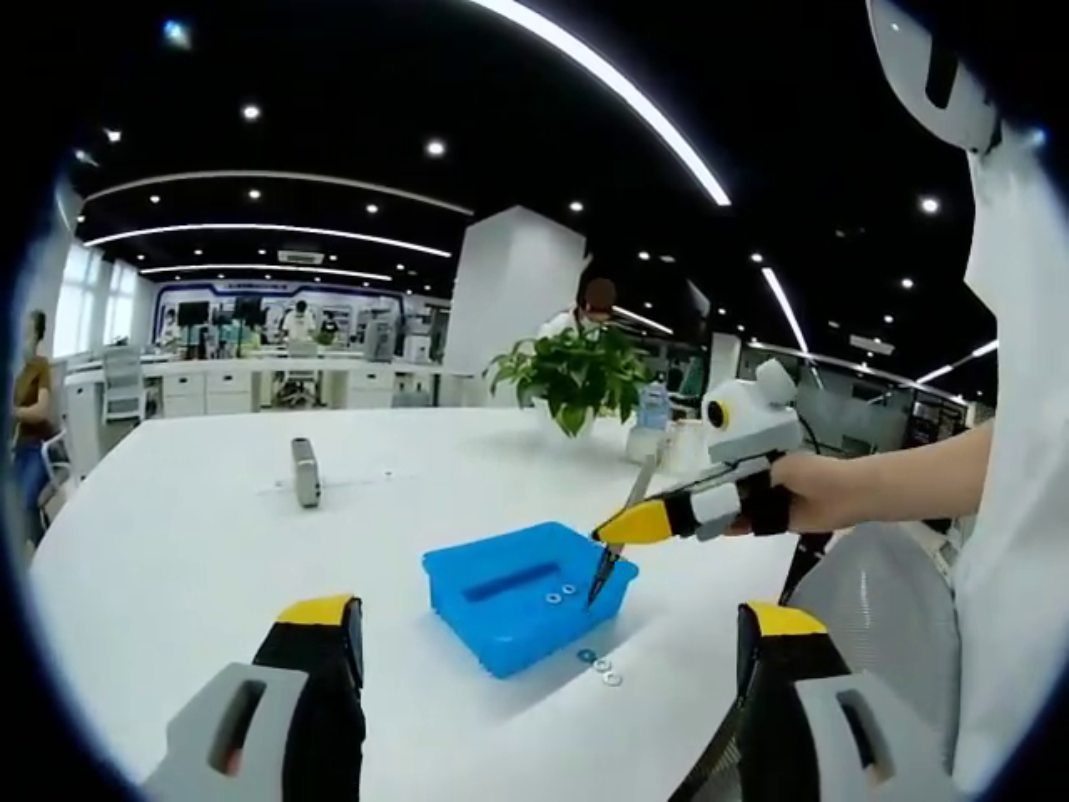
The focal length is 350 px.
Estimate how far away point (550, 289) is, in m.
3.255
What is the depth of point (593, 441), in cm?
104.4
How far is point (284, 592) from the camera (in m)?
0.233
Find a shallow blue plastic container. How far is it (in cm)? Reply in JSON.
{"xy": [491, 583], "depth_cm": 32.5}
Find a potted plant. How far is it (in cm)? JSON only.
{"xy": [588, 375], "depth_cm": 78.3}
